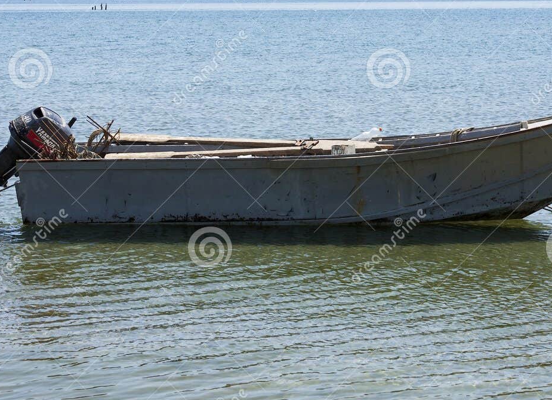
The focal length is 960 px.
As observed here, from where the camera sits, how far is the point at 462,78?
40.8m

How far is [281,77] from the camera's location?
137ft

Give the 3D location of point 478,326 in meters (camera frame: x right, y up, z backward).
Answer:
(2.17, -1.35, -10.24)

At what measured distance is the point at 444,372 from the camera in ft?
29.4

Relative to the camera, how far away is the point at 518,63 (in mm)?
49764

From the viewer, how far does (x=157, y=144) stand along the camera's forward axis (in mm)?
16049

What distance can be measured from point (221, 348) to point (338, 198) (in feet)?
15.6

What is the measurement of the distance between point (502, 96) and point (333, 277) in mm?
22965

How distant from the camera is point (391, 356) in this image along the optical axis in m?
9.41

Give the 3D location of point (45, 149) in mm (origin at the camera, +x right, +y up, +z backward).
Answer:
(-3469, 757, -14511)

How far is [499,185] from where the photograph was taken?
13885 millimetres

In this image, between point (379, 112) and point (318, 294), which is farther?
point (379, 112)

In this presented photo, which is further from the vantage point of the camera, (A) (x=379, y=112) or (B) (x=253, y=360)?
(A) (x=379, y=112)

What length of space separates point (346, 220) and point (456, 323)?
3993mm

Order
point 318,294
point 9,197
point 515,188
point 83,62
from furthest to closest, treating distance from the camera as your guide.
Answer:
1. point 83,62
2. point 9,197
3. point 515,188
4. point 318,294

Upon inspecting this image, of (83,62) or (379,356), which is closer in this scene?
(379,356)

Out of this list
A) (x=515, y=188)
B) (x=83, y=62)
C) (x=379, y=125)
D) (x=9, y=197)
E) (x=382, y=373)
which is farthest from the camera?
(x=83, y=62)

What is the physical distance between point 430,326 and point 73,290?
14.6 feet

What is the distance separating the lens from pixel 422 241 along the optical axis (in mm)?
13663

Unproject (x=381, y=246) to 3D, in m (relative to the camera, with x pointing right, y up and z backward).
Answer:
(1.48, -0.66, -13.51)

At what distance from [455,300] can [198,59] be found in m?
46.6

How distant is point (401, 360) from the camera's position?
9.30m

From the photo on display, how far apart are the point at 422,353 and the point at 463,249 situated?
13.6 feet
